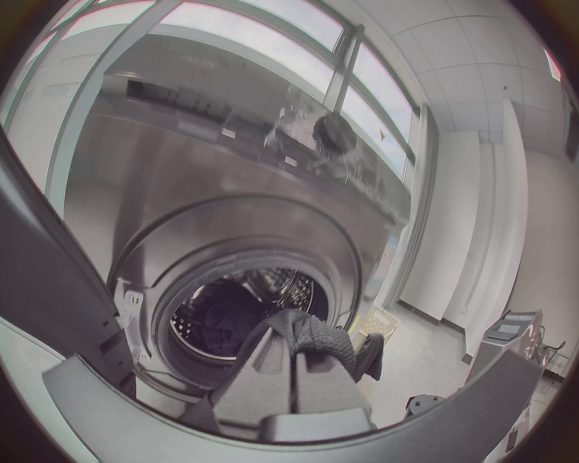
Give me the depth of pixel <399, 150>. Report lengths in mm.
About 1571mm.

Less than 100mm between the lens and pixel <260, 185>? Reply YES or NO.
NO.

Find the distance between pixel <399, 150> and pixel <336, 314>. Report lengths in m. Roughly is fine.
About 2.15m.

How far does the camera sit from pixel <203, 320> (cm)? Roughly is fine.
About 37cm.

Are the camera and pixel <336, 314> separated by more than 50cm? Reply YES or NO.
NO.

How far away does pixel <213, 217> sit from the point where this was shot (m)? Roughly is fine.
About 0.16m.

